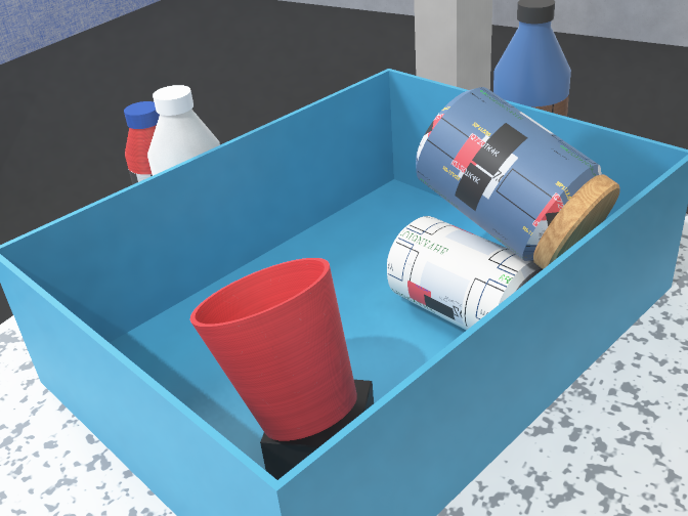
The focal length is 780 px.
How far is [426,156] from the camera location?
21.25 inches

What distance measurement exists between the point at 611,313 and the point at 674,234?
0.089 meters

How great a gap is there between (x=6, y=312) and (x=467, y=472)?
1.720m

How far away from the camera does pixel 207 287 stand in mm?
669

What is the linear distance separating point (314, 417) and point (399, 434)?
0.203ft

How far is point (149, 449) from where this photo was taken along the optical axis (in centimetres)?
45.2

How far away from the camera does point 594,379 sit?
545mm

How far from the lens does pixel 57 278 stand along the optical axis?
56.2 centimetres

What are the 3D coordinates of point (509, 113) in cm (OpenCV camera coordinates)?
(11.3, -9.9, 52.9)

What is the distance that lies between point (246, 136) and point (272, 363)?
275 millimetres

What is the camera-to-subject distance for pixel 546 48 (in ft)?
2.101

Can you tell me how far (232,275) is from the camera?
2.231 feet

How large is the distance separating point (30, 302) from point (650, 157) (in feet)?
1.482

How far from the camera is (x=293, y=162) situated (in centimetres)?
69.0

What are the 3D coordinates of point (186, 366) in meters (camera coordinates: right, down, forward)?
(-0.119, 0.082, 0.586)

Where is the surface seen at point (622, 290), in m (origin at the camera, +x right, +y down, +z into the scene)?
(0.197, 0.023, 0.549)

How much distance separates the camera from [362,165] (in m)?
0.760

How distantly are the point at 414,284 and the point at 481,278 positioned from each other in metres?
0.058
